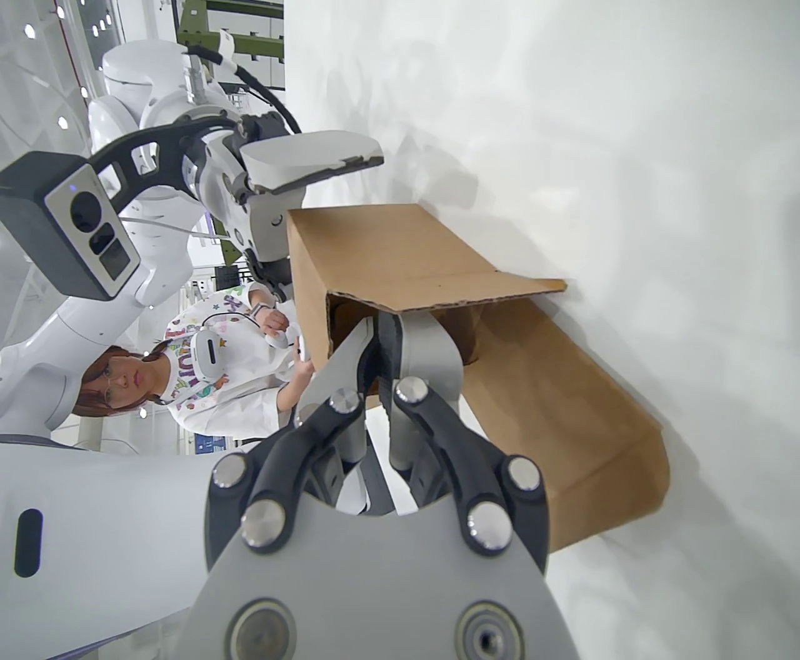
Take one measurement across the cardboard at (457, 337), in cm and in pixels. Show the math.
Physical size: about 18.6 cm
Endpoints: (294, 210), (663, 497)
Size in pixels = sqrt((663 - 294)^2 + (497 - 210)^2) = 467 px
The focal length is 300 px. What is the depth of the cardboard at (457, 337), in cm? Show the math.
Depth = focal length * physical size / size in pixels = 300 * 18.6 / 467 = 11.9 cm
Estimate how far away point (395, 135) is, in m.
0.190
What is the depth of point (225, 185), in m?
0.167
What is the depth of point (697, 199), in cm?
6.6
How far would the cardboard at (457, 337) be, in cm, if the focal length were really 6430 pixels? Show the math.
Depth = focal length * physical size / size in pixels = 6430 * 18.6 / 467 = 256.1 cm
